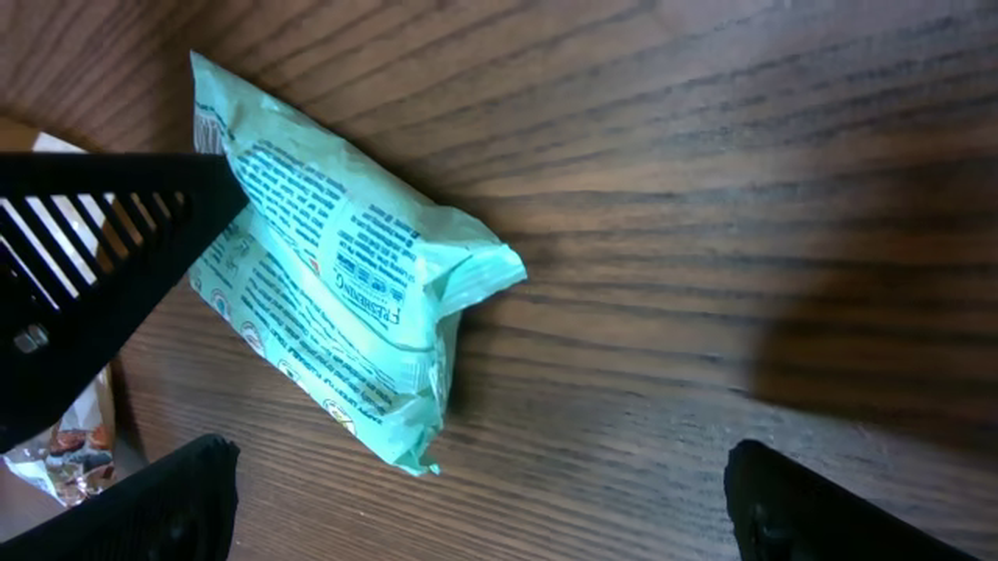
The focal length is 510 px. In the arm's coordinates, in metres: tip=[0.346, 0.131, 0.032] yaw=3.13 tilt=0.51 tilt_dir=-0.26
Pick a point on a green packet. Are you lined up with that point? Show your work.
Green packet: at (340, 273)
Where the gripper would land: (571, 372)
Error right in the image ≈ -0.049 m
Error up in the image ≈ 0.026 m
Image right, in the arm's axes = (cos(yaw), sin(yaw)) = (cos(3.13), sin(3.13)) = (-1.000, 0.012)
Image up, in the arm's axes = (-sin(yaw), cos(yaw)) = (-0.012, -1.000)
Move = error right · image right + error up · image up = -0.049 · (-1.000, 0.012) + 0.026 · (-0.012, -1.000) = (0.049, -0.027) m
Target = tip + move = (0.346, 0.131) + (0.049, -0.027) = (0.395, 0.104) m
Distance to move = √(0.049² + (-0.027)²) = 0.056 m
Lined up (within 0.02 m)? 0.056 ≥ 0.02, so no
